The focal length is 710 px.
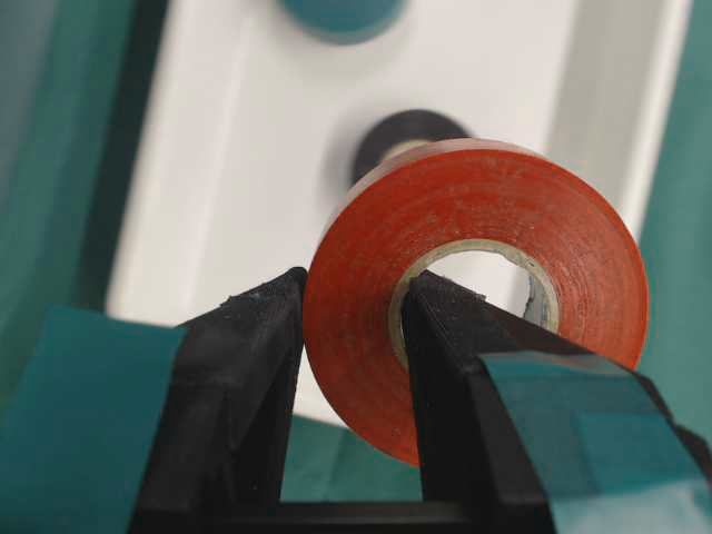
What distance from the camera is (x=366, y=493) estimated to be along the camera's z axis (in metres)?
0.36

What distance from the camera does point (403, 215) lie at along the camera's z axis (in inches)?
5.62

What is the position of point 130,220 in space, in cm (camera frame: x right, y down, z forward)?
(-9.8, -1.9, 32.1)

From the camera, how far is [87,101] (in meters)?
0.36

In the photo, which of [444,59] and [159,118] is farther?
[444,59]

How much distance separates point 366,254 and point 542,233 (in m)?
0.04

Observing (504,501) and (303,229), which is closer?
(504,501)

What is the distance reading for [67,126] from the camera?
36.5 cm

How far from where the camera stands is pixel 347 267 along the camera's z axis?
0.482 feet

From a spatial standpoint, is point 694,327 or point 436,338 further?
point 694,327

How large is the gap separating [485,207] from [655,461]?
7.6 centimetres

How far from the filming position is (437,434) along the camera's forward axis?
4.35 inches

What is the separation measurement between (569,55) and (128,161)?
0.752 feet

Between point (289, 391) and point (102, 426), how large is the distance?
0.07 m

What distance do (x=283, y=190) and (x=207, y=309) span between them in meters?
0.07

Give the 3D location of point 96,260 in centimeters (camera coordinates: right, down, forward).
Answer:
(-12.9, -0.1, 36.5)

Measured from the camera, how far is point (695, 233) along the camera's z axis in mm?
349

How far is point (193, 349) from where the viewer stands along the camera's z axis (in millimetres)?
91

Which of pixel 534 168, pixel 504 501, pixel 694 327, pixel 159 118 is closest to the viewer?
pixel 504 501

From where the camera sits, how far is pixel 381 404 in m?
0.16

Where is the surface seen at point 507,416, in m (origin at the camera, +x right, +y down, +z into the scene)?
(0.019, 0.018, 0.082)

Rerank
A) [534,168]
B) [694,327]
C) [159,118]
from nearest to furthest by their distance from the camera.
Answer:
1. [534,168]
2. [159,118]
3. [694,327]

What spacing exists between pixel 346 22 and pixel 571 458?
0.30 metres
